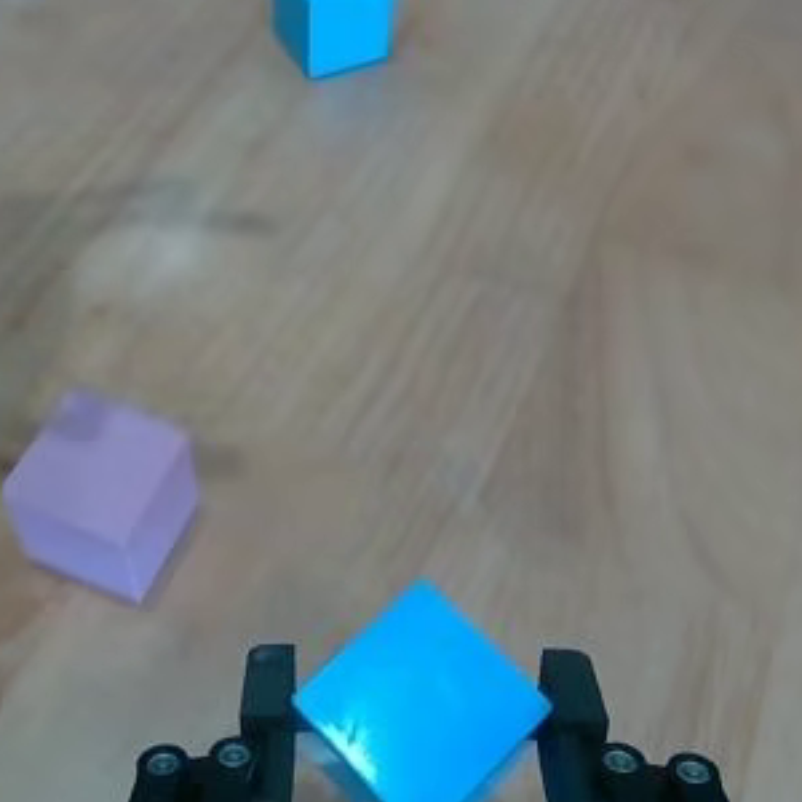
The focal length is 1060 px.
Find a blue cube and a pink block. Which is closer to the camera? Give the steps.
Blue cube: at (426, 712), depth ≈ 15.4 cm
Pink block: at (105, 485), depth ≈ 22.4 cm
Depths: 15.4 < 22.4
Answer: blue cube
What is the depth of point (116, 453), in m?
0.229
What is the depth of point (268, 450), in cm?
26.8
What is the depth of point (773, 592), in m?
0.250
